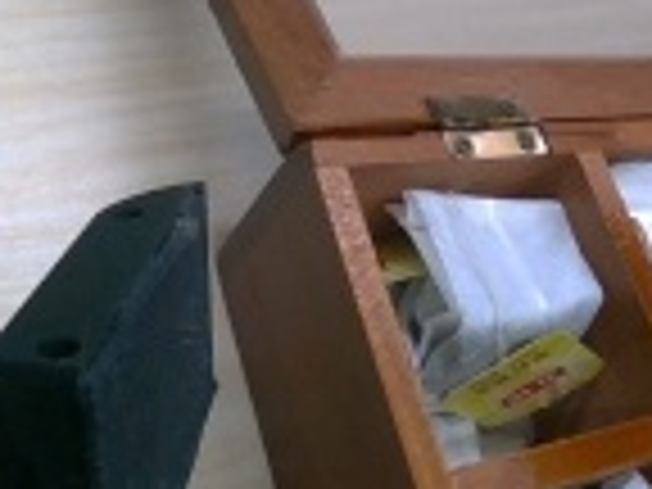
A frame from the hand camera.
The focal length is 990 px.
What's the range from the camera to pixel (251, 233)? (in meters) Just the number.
0.198
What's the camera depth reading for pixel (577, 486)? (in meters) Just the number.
0.175
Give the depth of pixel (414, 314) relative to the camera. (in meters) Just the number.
0.195
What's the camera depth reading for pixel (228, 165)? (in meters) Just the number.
0.229
